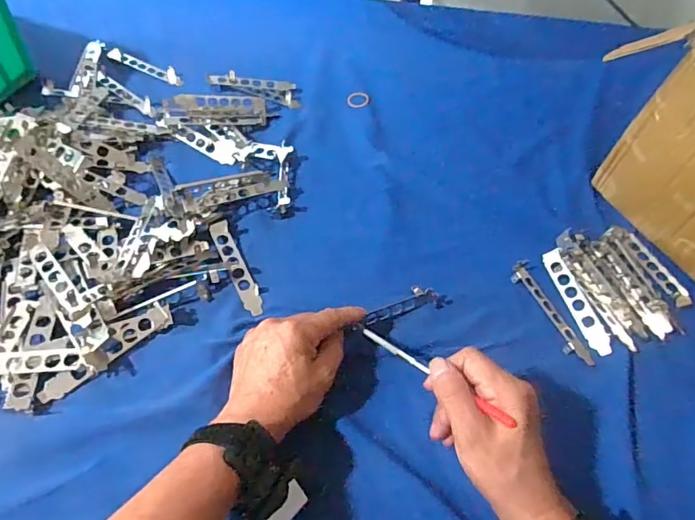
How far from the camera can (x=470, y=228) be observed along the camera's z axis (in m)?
0.559

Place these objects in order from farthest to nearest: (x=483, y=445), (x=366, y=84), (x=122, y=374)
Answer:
(x=366, y=84) > (x=122, y=374) > (x=483, y=445)

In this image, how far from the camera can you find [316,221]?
551mm

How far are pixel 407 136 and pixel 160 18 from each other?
1.614 ft

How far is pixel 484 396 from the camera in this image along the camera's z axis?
0.357 m

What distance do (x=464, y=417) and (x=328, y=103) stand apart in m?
0.484

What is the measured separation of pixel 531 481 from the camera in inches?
13.30

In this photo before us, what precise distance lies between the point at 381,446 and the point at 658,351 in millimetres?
299

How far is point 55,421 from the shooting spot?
0.408 meters

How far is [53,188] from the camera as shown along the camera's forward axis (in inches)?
20.55

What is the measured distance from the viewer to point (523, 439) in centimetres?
33.9

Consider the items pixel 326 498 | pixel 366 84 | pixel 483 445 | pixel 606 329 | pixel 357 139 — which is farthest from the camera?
pixel 366 84

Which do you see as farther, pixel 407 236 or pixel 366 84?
pixel 366 84

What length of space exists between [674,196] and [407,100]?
362mm

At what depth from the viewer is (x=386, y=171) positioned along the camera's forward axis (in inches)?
24.07

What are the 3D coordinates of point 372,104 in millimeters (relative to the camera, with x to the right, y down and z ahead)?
(36, -222, 690)

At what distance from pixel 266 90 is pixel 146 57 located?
8.17 inches

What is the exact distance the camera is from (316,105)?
26.65 inches

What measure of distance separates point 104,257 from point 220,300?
0.128 meters

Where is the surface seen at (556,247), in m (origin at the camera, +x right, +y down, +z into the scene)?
(0.236, -0.014, 0.552)

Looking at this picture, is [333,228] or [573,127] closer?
[333,228]

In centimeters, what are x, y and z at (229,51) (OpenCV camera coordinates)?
(-18.5, -32.8, 76.0)

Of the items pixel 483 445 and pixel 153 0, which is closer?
pixel 483 445
